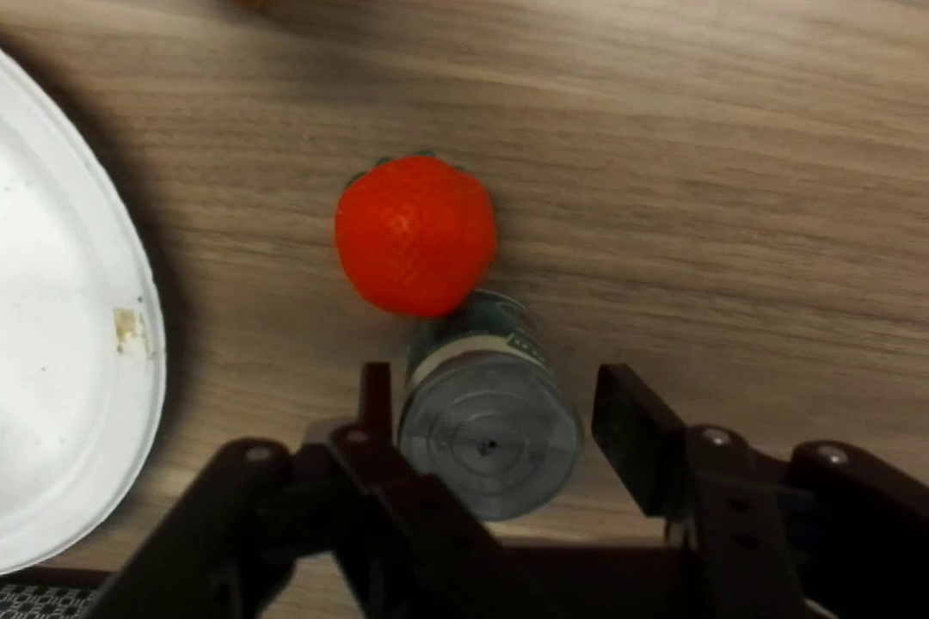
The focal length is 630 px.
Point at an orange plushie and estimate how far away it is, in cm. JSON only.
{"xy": [415, 209], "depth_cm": 16.0}
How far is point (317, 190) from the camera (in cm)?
20.2
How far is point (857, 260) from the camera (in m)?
0.196
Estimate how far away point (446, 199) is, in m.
0.162
